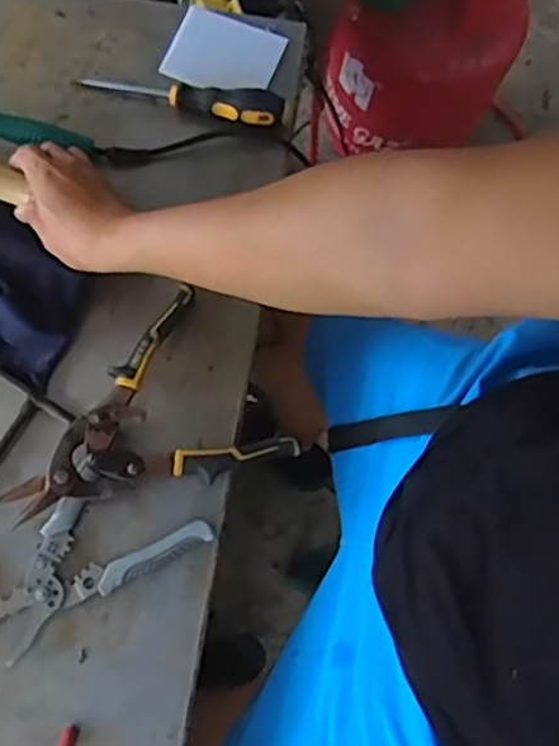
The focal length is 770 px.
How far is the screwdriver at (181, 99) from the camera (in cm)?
70.9
